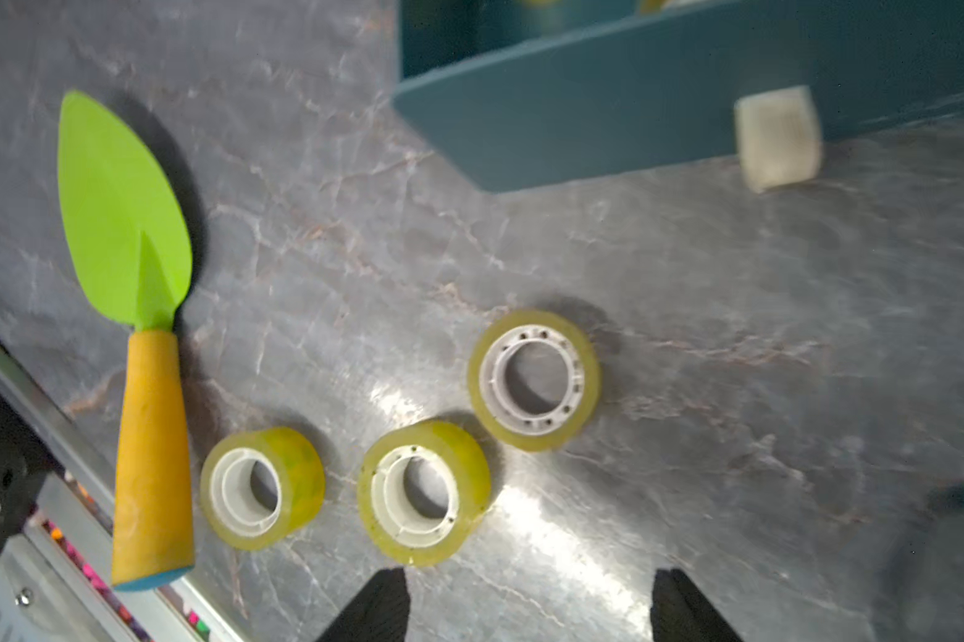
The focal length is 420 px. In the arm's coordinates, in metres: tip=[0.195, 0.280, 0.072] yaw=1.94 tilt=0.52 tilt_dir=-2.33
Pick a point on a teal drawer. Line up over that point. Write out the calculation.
Teal drawer: pixel (602, 108)
Spot straight below the gripper: (565, 506)
Gap right in the picture ≈ 0.015 m
Gap up in the picture ≈ 0.113 m
Picture right, in the arm's axes = (cos(yaw), sin(yaw)) = (cos(1.94), sin(1.94)) = (-0.361, 0.933)
Picture up, in the arm's axes = (-sin(yaw), cos(yaw)) = (-0.933, -0.361)
Move = gap right × picture right + gap up × picture up = 0.015 × (-0.361, 0.933) + 0.113 × (-0.933, -0.361) = (-0.111, -0.027) m
Goal = tip + move = (0.195, 0.280) + (-0.111, -0.027) = (0.084, 0.253) m
Distance to move = √((-0.111)² + (-0.027)²) = 0.114 m
Lined up to begin with (within 0.02 m)? 0.114 ≥ 0.02, so no
